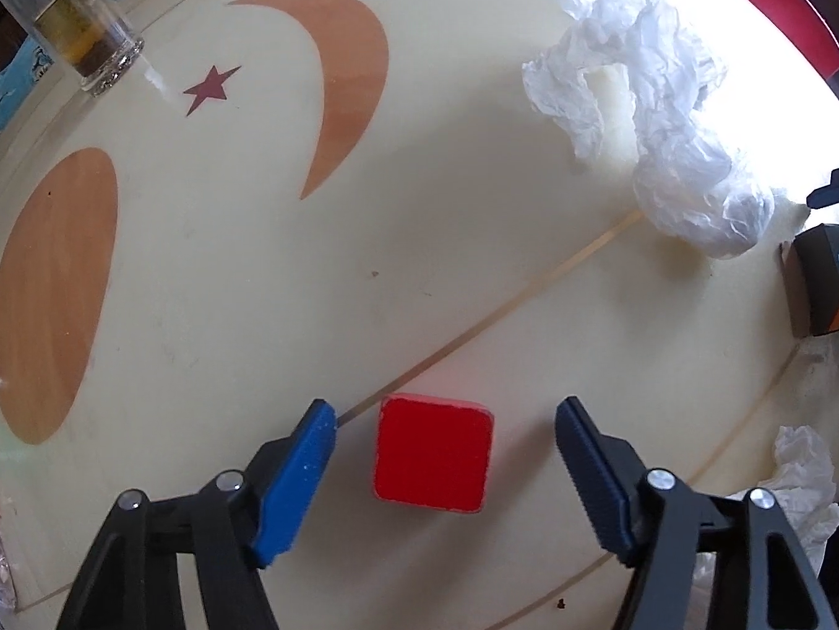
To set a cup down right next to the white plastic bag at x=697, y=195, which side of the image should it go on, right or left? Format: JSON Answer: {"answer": "right"}
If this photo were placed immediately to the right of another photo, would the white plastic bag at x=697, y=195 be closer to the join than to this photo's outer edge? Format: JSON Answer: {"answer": "no"}
